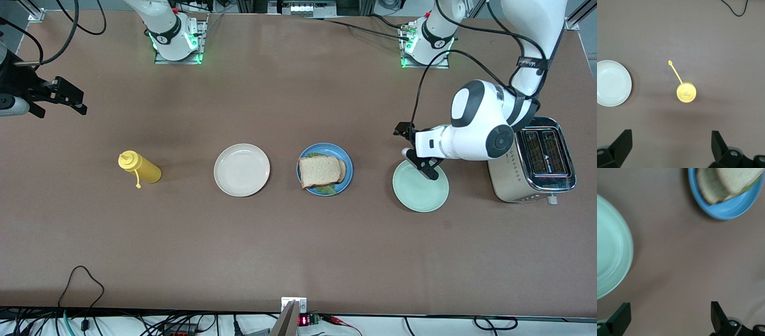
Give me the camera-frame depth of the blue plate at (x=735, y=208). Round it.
~33 cm.
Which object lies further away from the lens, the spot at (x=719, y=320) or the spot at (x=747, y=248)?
The spot at (x=747, y=248).
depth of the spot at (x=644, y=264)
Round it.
~29 cm.
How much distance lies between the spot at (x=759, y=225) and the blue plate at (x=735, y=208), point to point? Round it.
~12 cm.
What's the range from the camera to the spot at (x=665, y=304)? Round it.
~34 cm.
